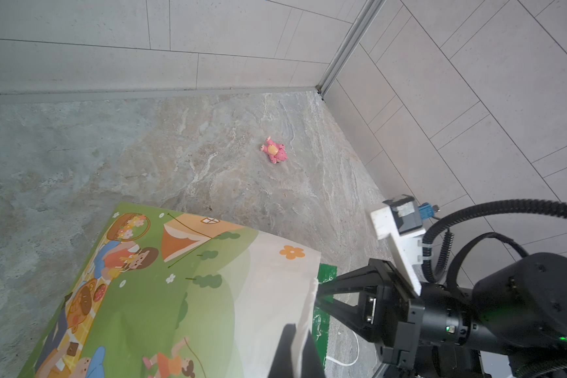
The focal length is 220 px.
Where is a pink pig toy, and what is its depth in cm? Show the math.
Pixel: (275, 152)
Opposite edges: (266, 141), (284, 160)
Span in pixels = sqrt((284 - 266)**2 + (160 - 141)**2) = 26 px
Actual span ~ 6.6 cm
Distance from the camera = focal length * actual span / span in pixels = 220 * 6.6 / 26 = 55.8 cm
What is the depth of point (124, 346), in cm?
18.0
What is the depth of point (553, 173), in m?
0.471
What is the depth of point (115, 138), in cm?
39.9
